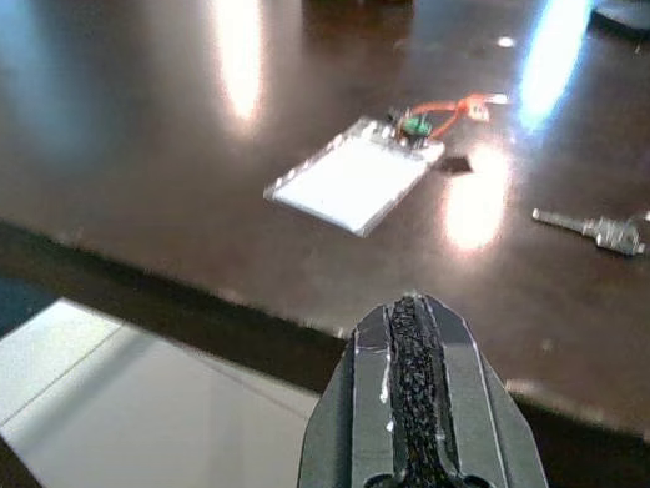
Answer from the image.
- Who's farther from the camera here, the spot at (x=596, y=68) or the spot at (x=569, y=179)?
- The spot at (x=596, y=68).
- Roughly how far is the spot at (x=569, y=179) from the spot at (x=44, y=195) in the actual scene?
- 30.5 cm.
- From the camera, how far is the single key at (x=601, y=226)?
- 25.9 cm.
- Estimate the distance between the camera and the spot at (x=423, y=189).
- 29.1 cm.
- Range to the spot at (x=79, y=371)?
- 106.5 cm.
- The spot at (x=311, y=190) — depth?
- 29.3 cm.
